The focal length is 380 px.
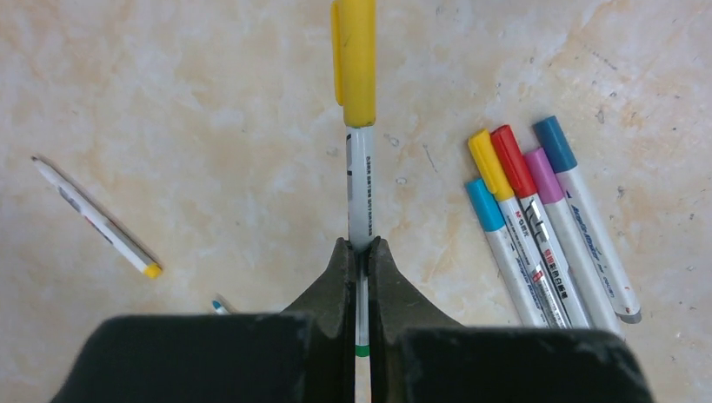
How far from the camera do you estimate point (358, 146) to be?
126 mm

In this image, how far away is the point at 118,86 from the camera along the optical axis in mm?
268

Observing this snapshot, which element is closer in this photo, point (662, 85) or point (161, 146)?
point (662, 85)

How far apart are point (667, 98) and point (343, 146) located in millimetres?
179

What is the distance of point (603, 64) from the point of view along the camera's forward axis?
0.20m

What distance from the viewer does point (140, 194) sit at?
273 mm

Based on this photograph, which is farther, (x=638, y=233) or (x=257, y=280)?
(x=257, y=280)

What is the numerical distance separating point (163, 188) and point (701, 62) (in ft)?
1.08

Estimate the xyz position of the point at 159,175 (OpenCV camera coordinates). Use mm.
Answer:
(-139, -18, 268)

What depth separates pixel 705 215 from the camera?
19.5 cm

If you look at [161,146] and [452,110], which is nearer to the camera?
[452,110]

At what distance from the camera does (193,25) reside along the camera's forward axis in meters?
0.25

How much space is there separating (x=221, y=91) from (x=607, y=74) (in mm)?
232

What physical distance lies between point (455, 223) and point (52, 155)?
30.0 cm

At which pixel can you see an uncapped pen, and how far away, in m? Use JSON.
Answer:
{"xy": [99, 220], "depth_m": 0.273}

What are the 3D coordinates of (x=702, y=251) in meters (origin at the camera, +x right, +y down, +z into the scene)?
(0.188, 0.027, 0.197)

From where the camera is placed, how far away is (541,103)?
0.21m

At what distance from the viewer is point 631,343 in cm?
20.9
